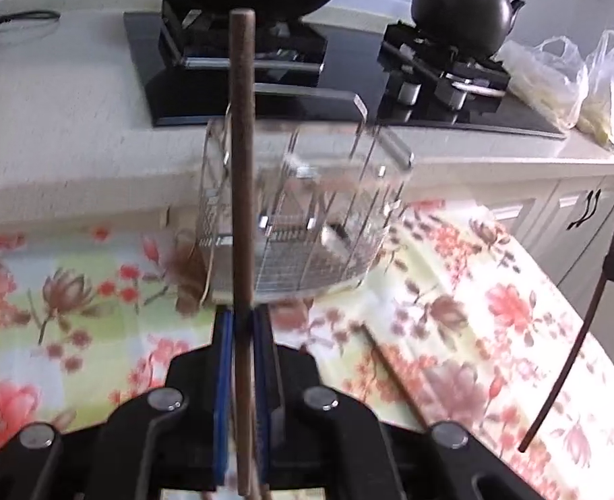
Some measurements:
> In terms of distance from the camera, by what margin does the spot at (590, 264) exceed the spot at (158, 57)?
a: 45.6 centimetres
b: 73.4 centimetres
b
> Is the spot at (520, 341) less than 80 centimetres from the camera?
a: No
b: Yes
b
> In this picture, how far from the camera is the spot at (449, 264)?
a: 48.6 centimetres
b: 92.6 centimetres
a
